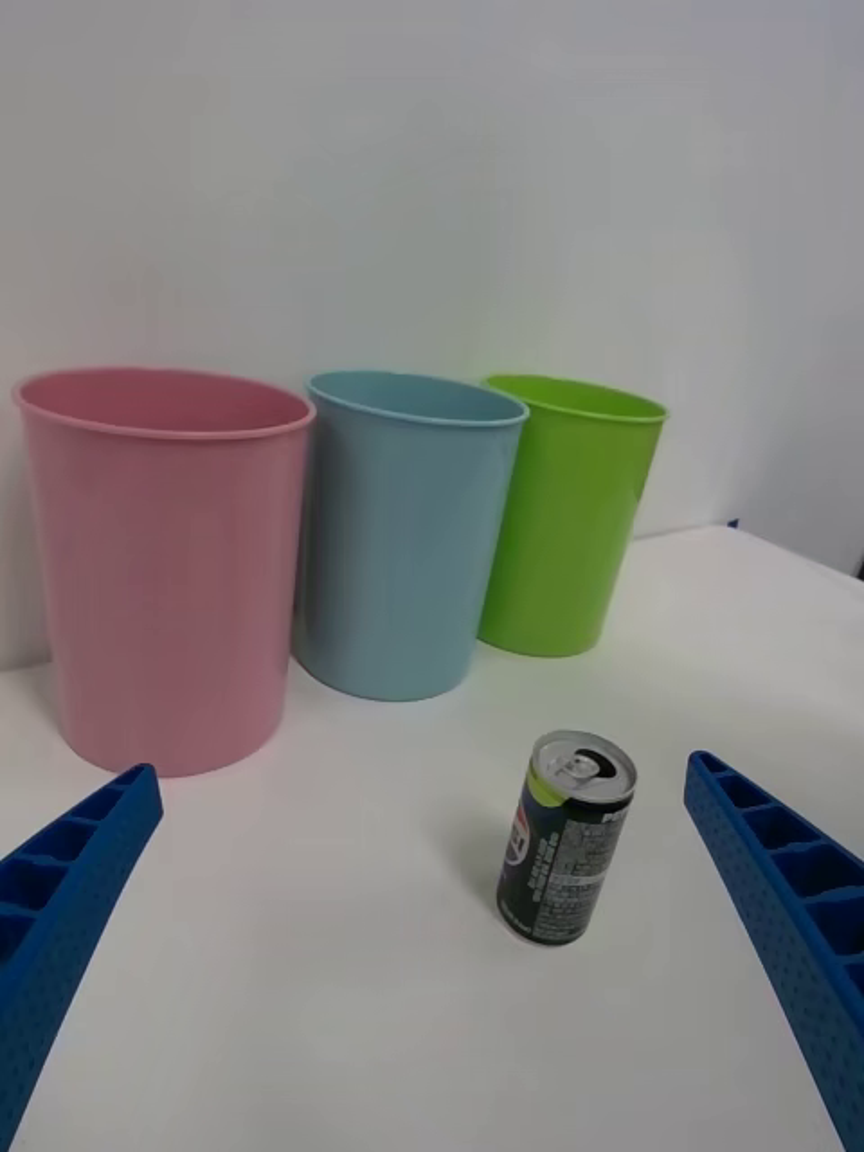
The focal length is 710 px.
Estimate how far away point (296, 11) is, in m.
0.449
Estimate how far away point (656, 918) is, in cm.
39.0
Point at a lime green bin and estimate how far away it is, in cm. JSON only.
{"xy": [567, 510], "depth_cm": 57.7}
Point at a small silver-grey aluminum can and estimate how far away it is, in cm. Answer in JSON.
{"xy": [564, 839], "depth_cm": 33.8}
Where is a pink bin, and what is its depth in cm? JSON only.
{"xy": [168, 558], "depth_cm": 37.7}
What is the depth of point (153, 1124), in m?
0.270
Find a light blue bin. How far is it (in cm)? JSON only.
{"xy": [398, 528], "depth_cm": 48.5}
